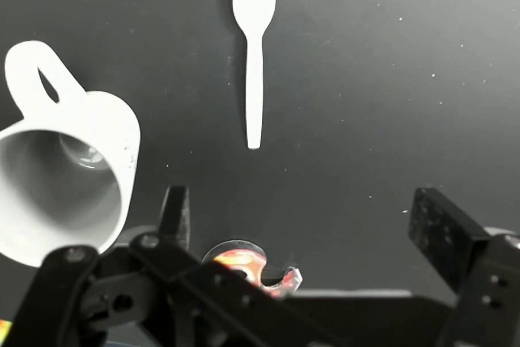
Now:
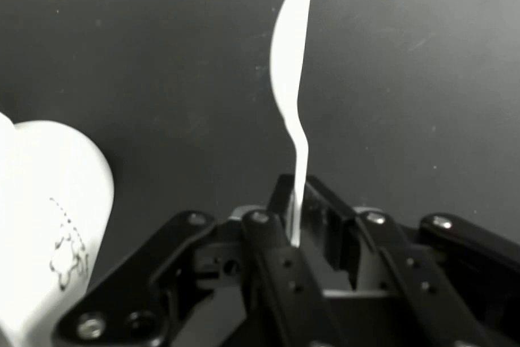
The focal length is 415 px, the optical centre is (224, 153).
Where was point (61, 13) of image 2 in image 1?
[109, 25]
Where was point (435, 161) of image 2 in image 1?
[342, 116]
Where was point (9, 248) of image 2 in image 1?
[110, 141]
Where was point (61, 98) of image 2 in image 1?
[108, 77]
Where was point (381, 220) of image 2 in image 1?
on the gripper
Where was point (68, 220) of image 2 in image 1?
[126, 139]
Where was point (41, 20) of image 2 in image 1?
[97, 29]
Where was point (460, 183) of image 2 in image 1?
[359, 130]
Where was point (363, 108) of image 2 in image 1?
[295, 82]
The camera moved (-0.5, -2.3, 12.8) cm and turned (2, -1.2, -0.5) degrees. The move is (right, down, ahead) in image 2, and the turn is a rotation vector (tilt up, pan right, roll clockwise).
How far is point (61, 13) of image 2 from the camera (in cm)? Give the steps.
Same point in image 1: (109, 25)
Lens distortion: small
With the camera's turn undone = (109, 25) rotated by (-2, 1.2, 0.5) degrees = (120, 40)
Parallax in x = 120 - 61 = 59 px
Pixels from centre = 120 - 224 = -104 px
Depth = (focal length * move right - pixels from centre * move ahead) / parallax = (415 * (-0.5) - (-104) * 12.8) / 59 = (-207.5 - (-1331.2)) / 59 = 1123.7 / 59 = 19.0 cm
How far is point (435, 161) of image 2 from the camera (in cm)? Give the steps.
Same point in image 1: (342, 116)
Lens distortion: small
With the camera's turn undone = (342, 116) rotated by (-2, 1.2, 0.5) degrees = (351, 131)
Parallax in x = 351 - 435 = -84 px
Pixels from centre = 351 - 224 = 127 px
Depth = (focal length * move right - pixels from centre * move ahead) / parallax = (415 * (-0.5) - 127 * 12.8) / (-84) = (-207.5 - 1625.6) / (-84) = -1833.1 / (-84) = 21.8 cm
